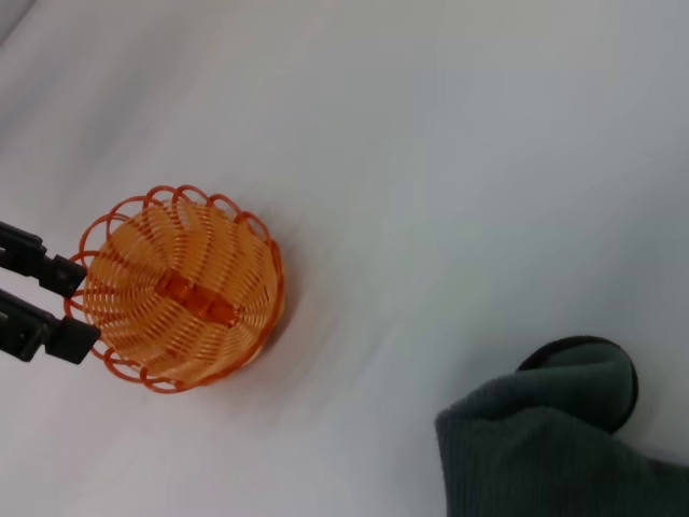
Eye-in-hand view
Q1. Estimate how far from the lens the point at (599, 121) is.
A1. around 39.6 cm

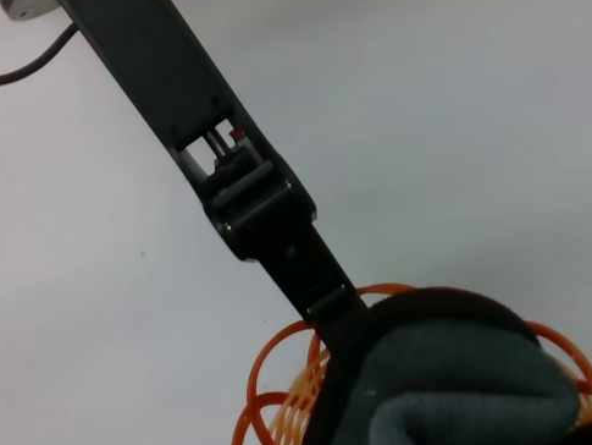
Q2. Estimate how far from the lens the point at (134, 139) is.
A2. around 50.1 cm

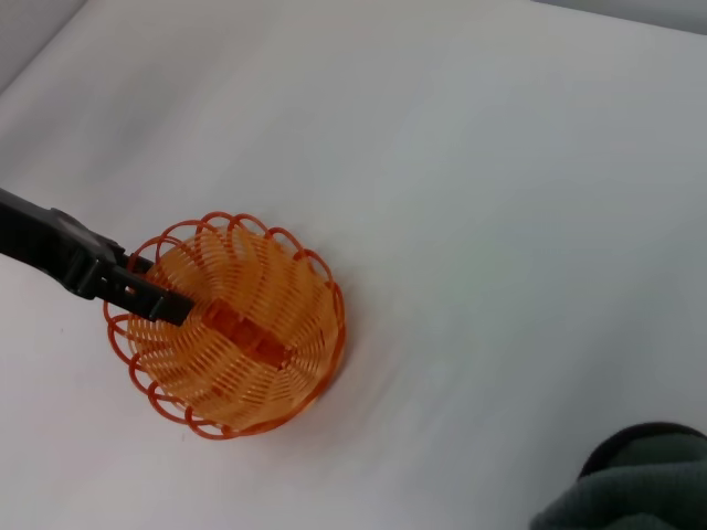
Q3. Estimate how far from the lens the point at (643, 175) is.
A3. around 39.3 cm

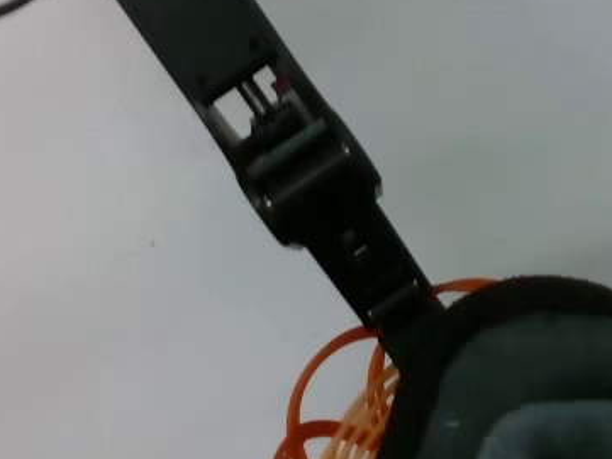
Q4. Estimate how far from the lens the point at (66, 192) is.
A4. around 49.6 cm

